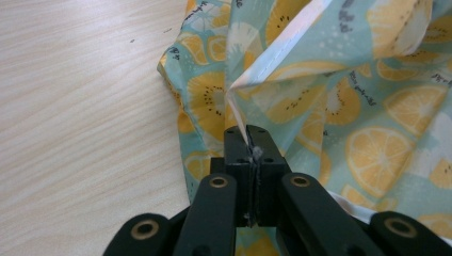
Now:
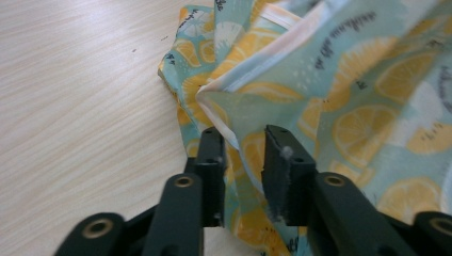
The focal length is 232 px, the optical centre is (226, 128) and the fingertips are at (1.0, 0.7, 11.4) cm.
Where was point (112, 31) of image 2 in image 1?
[109, 17]
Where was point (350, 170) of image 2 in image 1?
[363, 197]
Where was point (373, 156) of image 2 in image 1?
[391, 185]
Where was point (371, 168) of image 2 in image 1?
[392, 198]
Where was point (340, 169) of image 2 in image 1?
[353, 195]
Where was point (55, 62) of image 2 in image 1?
[41, 46]
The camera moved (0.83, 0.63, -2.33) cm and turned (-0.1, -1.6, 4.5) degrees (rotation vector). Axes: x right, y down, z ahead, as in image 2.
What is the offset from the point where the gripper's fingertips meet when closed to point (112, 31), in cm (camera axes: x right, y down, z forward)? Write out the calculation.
Match in image 1: (109, 17)
Lens distortion: small
With the camera's turn undone = (109, 17) rotated by (0.1, 1.6, -4.5) degrees = (109, 27)
Parallax in y = 27 - 31 = -4 px, too small to triangulate
Estimated depth ≈ 25.1 cm
Right of the camera = (x - centre x) × depth / focal length = (112 - 226) × 25.1 / 232 = -12.3 cm
Down from the camera = (y - centre y) × depth / focal length = (31 - 128) × 25.1 / 232 = -10.5 cm
From the fingertips = (right, down, depth) - fingertips = (-12.3, -10.5, 25.1) - (1.0, 0.7, 11.4) = (-13.3, -11.2, 13.7) cm
Would the fingertips close on that exact spot? no
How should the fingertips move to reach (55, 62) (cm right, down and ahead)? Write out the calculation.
Match in image 1: (41, 46)
Lens distortion: small
With the camera's turn undone = (41, 46) rotated by (0.1, 1.6, -4.5) degrees = (46, 62)
Parallax in x = 46 - 55 = -9 px, too small to triangulate
Estimated depth ≈ 22.6 cm
Right of the camera ≈ -16.8 cm
Down from the camera ≈ -6.5 cm
From the fingertips = (right, down, depth) - fingertips = (-16.8, -6.5, 22.6) - (1.0, 0.7, 11.4) = (-17.8, -7.2, 11.2) cm
Would the fingertips close on that exact spot? no
